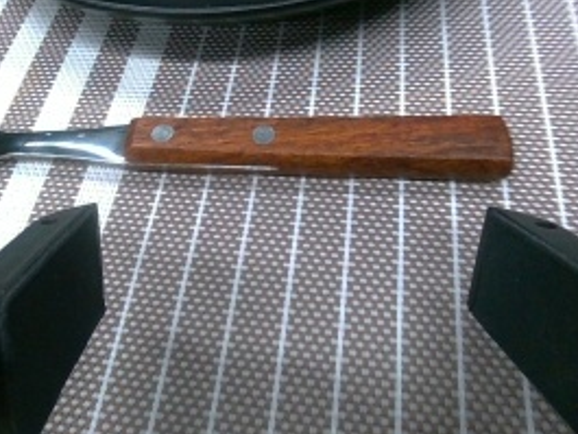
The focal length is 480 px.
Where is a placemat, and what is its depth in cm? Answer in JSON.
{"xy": [293, 354], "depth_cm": 10.5}
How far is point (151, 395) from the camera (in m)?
0.104
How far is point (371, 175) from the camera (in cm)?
12.4
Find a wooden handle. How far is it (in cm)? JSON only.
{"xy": [450, 147], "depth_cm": 11.8}
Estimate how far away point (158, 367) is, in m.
0.107
